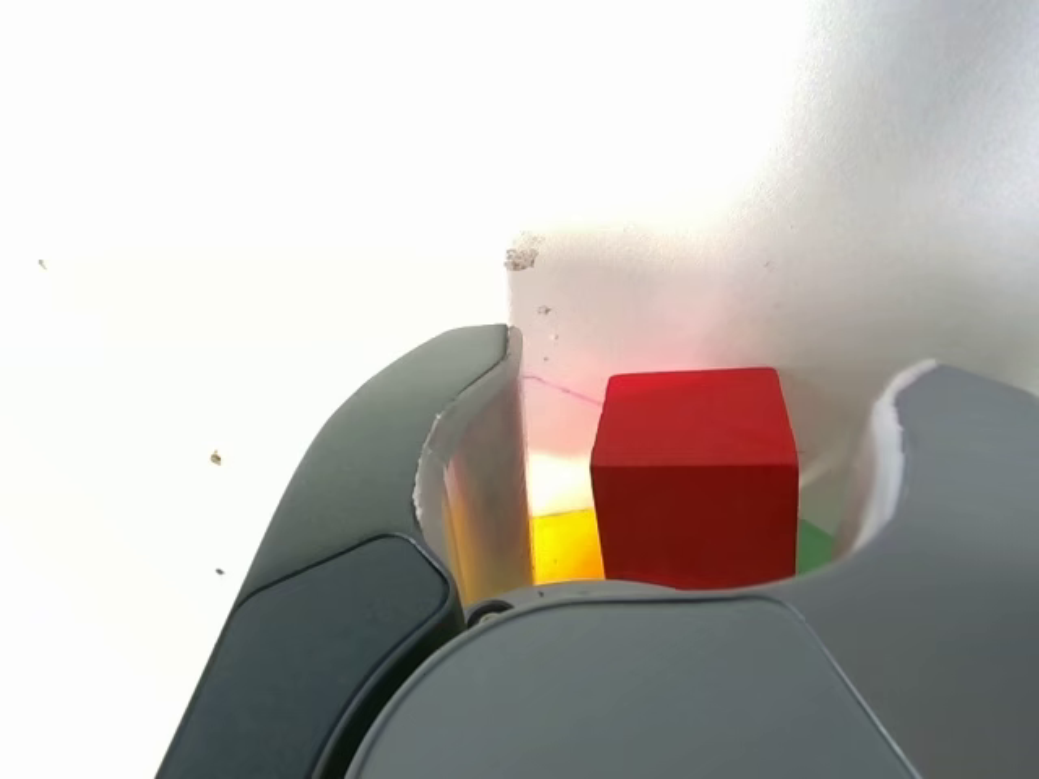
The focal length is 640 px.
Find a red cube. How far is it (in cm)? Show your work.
Position in the image: (694, 455)
Edge pixels: (593, 485), (798, 475)
Size in pixels = √((798 - 593)² + (485 - 475)²) = 205 px
True size ≈ 3.9 cm
Distance = focal length · true size / size in pixels = 640 · 3.9 / 205 = 12.2 cm
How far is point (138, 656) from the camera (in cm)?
29.2
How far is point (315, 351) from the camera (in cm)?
18.0
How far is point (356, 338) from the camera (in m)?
0.17
